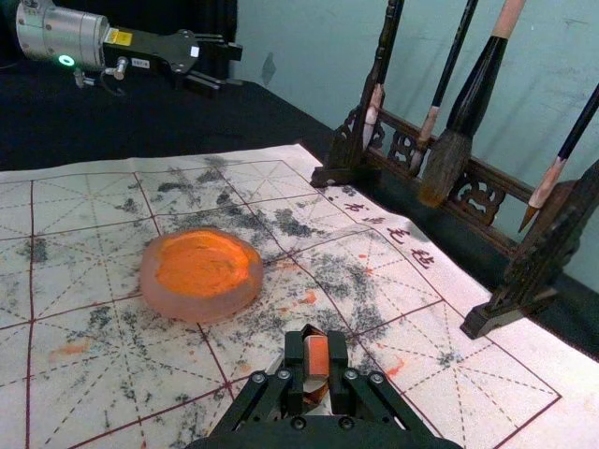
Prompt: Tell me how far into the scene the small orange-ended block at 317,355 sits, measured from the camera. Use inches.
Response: 5.9 inches, roughly.

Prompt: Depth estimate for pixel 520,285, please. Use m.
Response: I'd say 0.274 meters.

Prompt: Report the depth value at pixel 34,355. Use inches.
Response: The depth is 8.6 inches.

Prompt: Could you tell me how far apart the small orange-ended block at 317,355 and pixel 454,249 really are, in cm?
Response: 27.9 centimeters or so.

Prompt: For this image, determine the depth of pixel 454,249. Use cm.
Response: About 38.0 centimeters.

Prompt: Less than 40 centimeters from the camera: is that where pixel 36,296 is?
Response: yes

